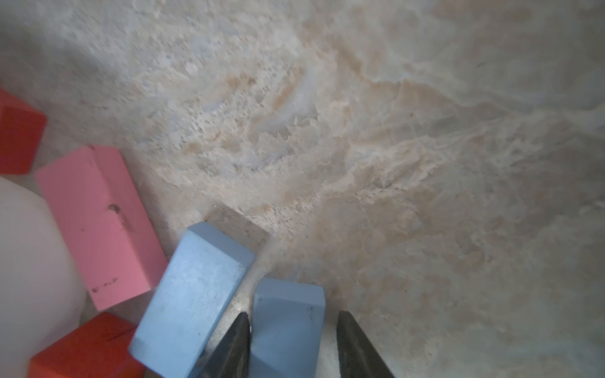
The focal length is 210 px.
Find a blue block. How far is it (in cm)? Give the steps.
Pixel: (209, 264)
Edge pixels: (158, 285), (219, 318)
Size in pixels = √((219 − 158)² + (318 − 285)²) = 69 px
Physical size ≈ 2.9 cm
Distance = focal length × physical size ÷ size in pixels = 210 × 2.9 ÷ 69 = 8.8 cm
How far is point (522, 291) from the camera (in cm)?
9.6
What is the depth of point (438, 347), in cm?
10.1
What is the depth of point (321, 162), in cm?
9.7
